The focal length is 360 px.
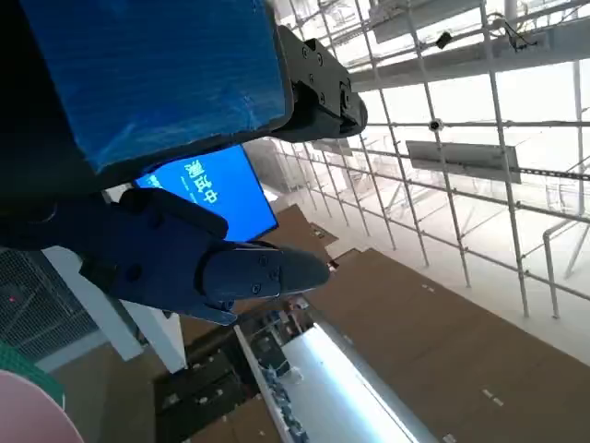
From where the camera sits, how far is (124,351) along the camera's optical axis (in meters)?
1.017

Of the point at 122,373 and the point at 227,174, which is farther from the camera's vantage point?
the point at 122,373

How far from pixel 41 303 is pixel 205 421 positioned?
66.81 inches

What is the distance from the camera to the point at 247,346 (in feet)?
10.026

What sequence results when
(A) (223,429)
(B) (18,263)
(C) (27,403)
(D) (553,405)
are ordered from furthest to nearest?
(A) (223,429) > (D) (553,405) > (B) (18,263) > (C) (27,403)

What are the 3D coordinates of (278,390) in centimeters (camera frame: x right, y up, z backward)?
(-11.6, -129.4, -279.3)

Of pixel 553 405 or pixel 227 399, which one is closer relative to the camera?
pixel 553 405

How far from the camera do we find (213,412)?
2.472 m

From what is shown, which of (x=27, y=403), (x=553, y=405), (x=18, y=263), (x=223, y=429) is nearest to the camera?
(x=27, y=403)

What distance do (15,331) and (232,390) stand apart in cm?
178.8

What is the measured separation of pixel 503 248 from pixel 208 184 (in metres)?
2.838

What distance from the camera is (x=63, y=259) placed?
2.957 ft

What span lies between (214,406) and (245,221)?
70.94 inches

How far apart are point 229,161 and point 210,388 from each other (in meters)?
2.080

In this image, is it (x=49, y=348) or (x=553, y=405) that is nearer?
(x=49, y=348)

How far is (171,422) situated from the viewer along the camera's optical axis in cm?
249.2

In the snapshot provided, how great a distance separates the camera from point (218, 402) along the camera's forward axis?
2541mm

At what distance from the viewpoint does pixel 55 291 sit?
3.712ft

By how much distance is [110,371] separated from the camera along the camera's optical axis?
2.251 m

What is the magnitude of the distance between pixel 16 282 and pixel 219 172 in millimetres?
703

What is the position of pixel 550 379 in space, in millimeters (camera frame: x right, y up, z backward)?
(1292, -783, -1799)

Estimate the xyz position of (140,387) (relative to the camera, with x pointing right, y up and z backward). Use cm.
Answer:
(-110.8, -118.0, -259.4)

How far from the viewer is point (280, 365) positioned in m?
3.008
